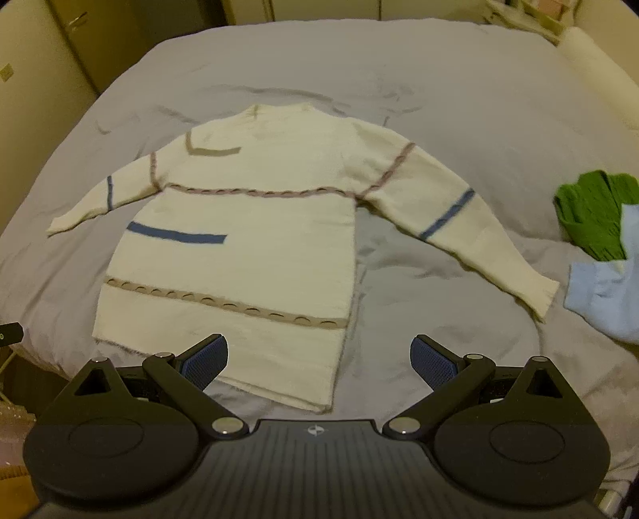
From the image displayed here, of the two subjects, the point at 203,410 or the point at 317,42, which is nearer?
the point at 203,410

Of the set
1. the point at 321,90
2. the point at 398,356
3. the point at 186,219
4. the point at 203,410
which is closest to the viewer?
the point at 203,410

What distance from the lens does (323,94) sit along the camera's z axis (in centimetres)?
62.3

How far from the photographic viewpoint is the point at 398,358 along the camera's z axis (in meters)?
0.384

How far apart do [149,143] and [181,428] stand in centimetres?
79.5

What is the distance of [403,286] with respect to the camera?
0.428 metres

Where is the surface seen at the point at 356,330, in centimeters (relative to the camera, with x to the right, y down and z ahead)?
(5.9, 7.9, 40.7)

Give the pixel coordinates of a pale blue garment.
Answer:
(607, 295)

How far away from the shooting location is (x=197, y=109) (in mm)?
662

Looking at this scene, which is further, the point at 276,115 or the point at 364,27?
the point at 364,27

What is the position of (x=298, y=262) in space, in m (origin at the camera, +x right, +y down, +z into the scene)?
(-0.023, -0.018, 0.451)

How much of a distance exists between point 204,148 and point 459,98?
0.627 m

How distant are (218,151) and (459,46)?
2.861 feet

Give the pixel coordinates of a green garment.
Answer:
(590, 215)

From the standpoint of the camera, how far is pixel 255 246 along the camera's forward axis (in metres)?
0.471

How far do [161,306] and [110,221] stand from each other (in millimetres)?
294

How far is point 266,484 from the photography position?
1.64 inches

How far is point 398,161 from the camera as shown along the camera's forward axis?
18.85 inches

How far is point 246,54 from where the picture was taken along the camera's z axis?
2.524 ft
